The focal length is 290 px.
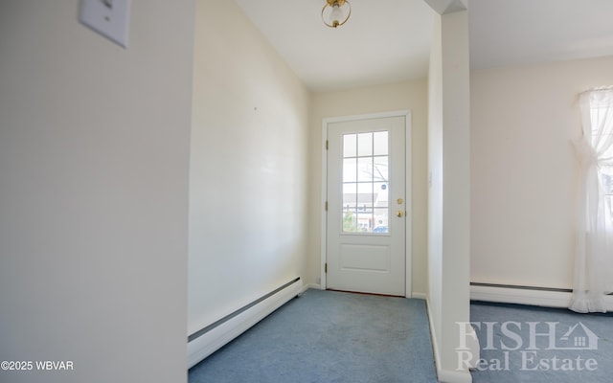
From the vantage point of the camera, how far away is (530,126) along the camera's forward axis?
3059 millimetres

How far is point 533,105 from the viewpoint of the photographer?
3.06m

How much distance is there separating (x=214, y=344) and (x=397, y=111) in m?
2.97

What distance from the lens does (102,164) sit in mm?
409

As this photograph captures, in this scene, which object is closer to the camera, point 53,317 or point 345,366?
point 53,317

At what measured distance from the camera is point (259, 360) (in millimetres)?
1860

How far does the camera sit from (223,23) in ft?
6.72

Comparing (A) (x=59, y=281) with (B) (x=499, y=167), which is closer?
(A) (x=59, y=281)

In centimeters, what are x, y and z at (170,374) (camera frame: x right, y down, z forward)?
(-25, 34, 53)

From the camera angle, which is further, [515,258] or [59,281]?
[515,258]

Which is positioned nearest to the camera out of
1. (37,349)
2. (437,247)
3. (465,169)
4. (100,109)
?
(37,349)

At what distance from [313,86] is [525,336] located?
3.22 metres

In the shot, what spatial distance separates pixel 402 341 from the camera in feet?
7.09

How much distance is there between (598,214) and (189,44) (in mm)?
3734

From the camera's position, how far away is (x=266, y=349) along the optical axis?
78.7 inches

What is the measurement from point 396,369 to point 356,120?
2662mm

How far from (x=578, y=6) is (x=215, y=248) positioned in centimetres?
323

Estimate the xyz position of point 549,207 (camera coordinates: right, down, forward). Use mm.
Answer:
(2496, 162, 2973)

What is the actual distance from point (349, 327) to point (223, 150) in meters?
1.74

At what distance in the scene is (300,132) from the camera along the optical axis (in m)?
3.47

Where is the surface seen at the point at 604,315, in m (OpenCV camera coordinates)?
(2.75, 1.14, 2.67)

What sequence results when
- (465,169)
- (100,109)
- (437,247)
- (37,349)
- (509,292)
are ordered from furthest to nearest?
(509,292)
(437,247)
(465,169)
(100,109)
(37,349)

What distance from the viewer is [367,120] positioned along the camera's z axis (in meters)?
3.53
